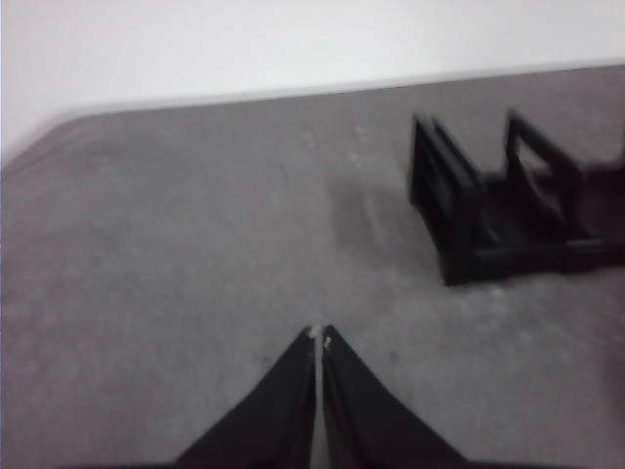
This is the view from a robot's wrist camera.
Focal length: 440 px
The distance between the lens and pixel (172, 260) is 349 mm.
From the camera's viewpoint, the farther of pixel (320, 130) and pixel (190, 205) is pixel (320, 130).
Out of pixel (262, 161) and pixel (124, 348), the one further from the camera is pixel (262, 161).
